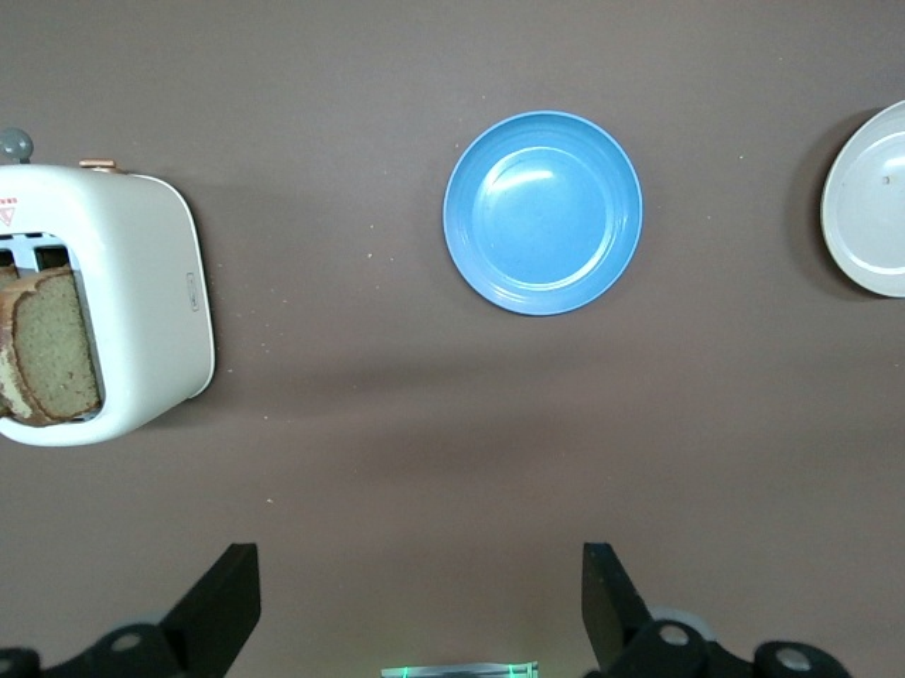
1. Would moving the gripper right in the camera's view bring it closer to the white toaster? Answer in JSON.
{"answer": "no"}
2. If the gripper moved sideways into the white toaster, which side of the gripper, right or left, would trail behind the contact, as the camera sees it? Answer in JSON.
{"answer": "right"}
